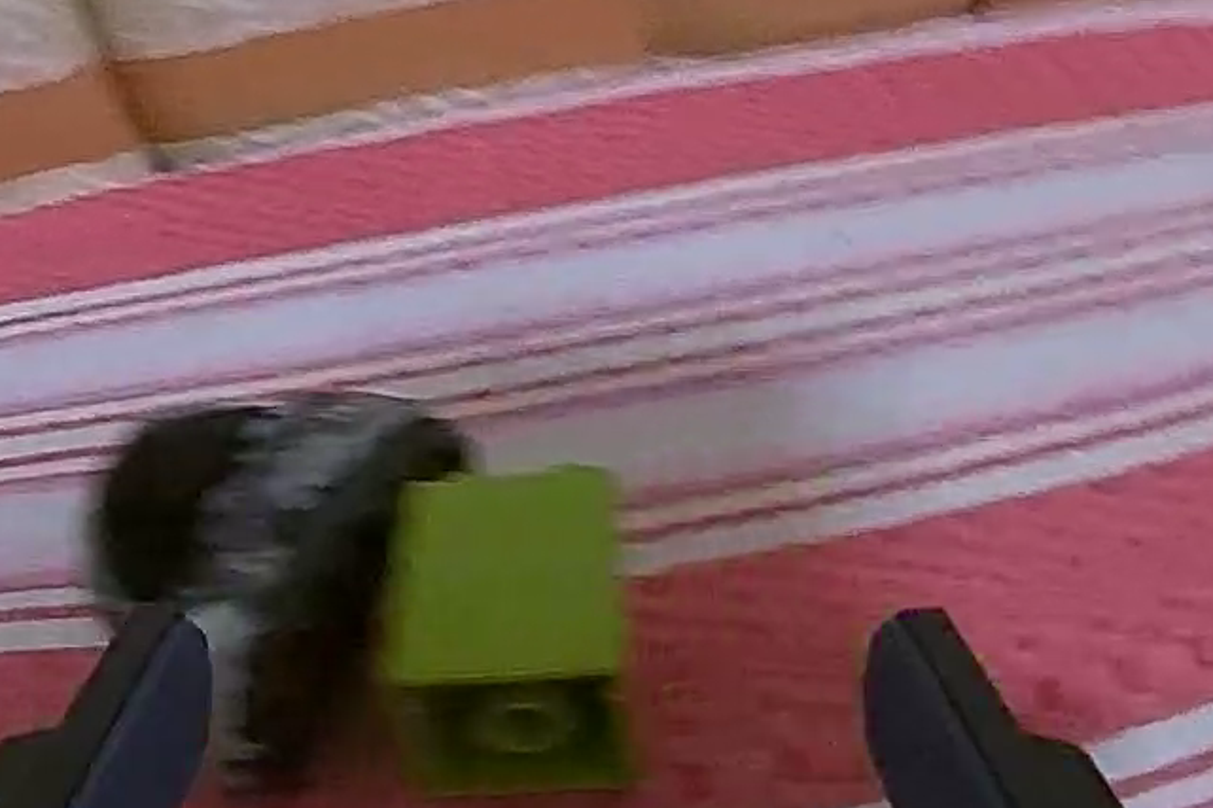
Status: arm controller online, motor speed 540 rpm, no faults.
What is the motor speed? 540 rpm
Need to know how long the lime green block at (x=511, y=627) is before moving on. I need it in cm. 4.8
What's the grasp width for the lime green block at (x=511, y=627) in cm? 3.3
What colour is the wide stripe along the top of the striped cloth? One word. Pink
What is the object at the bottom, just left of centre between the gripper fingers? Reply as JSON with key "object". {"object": "green block"}
Tell me how far into the scene the lime green block at (x=511, y=627) sits, measured from the camera. I need it in cm. 15.2
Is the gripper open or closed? The gripper is open.
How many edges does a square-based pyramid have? Eight edges
